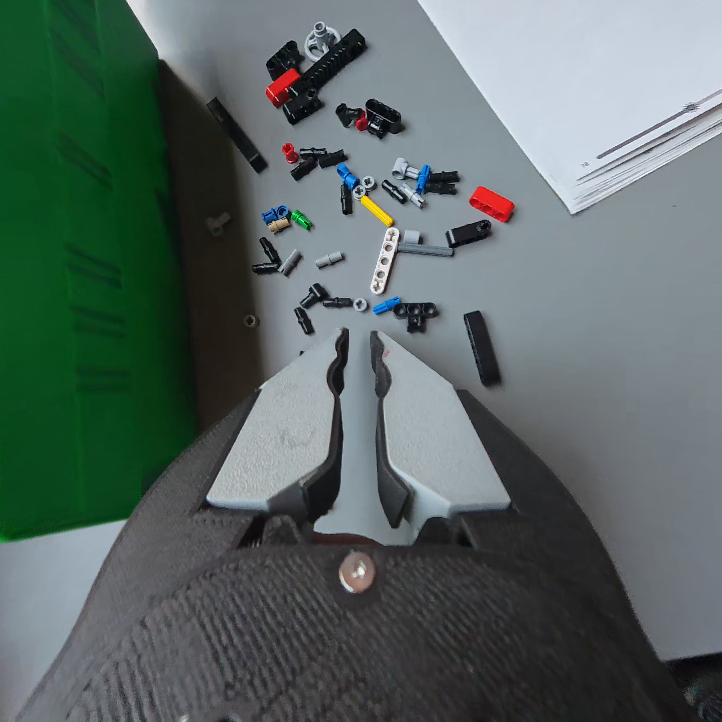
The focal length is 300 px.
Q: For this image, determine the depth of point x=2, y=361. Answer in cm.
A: 8.4 cm
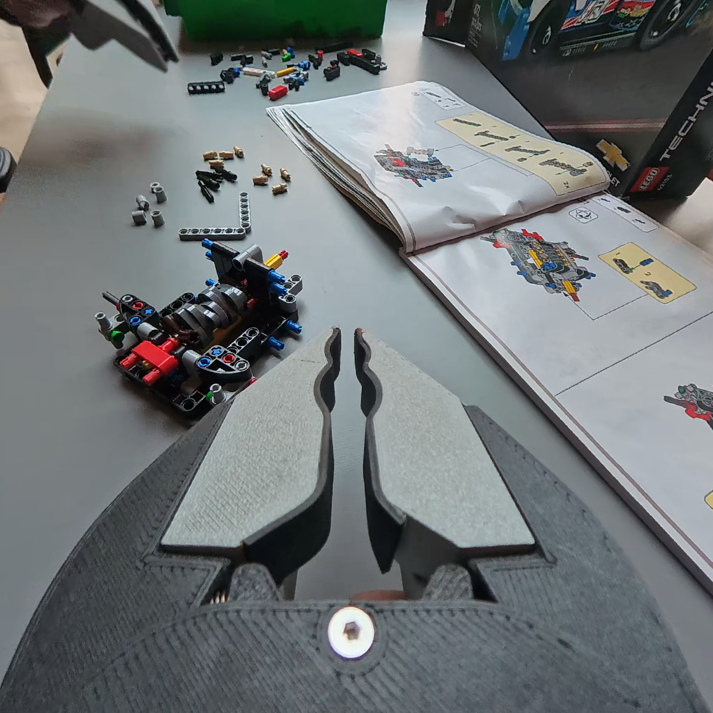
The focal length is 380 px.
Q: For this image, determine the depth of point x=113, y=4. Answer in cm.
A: 30.5 cm
